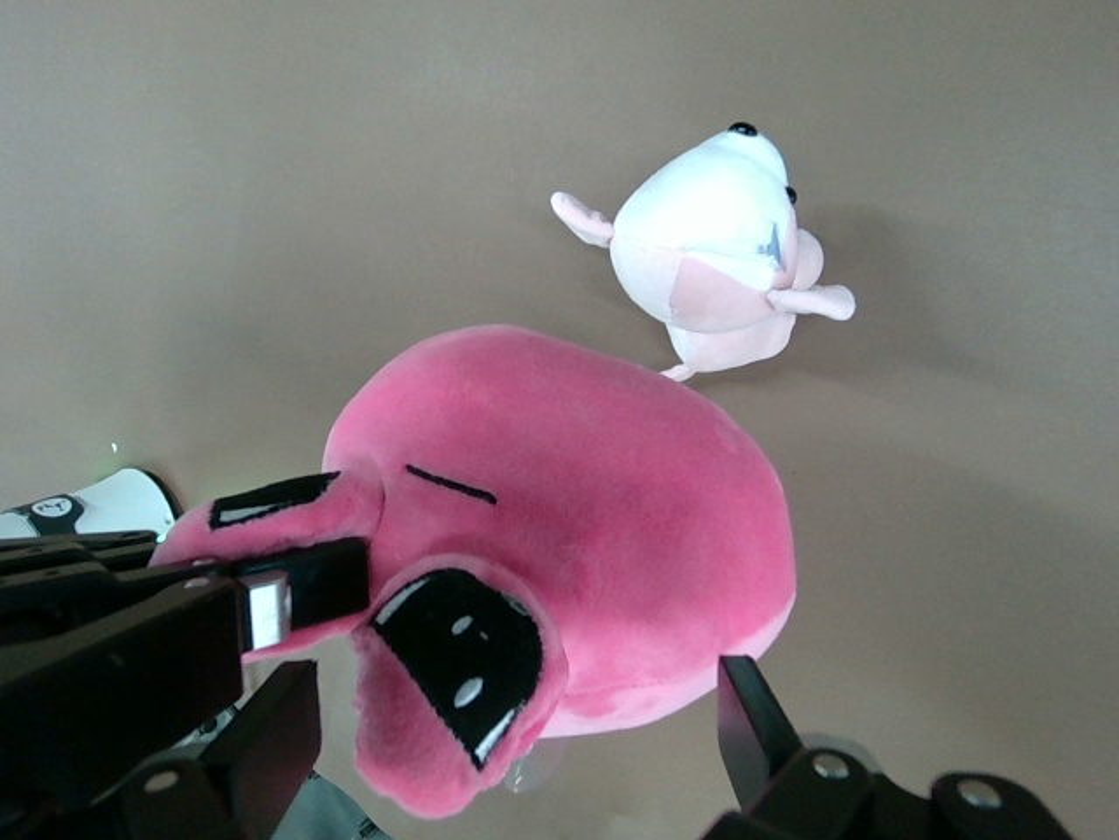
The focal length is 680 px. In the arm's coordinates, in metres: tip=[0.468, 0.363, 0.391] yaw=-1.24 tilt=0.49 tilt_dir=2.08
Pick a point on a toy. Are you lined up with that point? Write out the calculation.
Toy: pixel (595, 524)
Going straight down, the gripper lands at: (519, 669)
Gap right in the image: about 0.003 m
Gap up in the image: about 0.025 m
Image right, in the arm's axes = (cos(yaw), sin(yaw)) = (cos(-1.24), sin(-1.24)) = (0.325, -0.946)
Image up, in the arm's axes = (-sin(yaw), cos(yaw)) = (0.946, 0.325)
Move = gap right * image right + gap up * image up = 0.003 * (0.325, -0.946) + 0.025 * (0.946, 0.325) = (0.025, 0.005) m
New position = tip + move = (0.468, 0.363) + (0.025, 0.005) = (0.493, 0.368) m
Distance to move = sqrt(0.025^2 + 0.005^2) = 0.025 m
Lined up (within 0.02 m)? 0.025 >= 0.02, so no
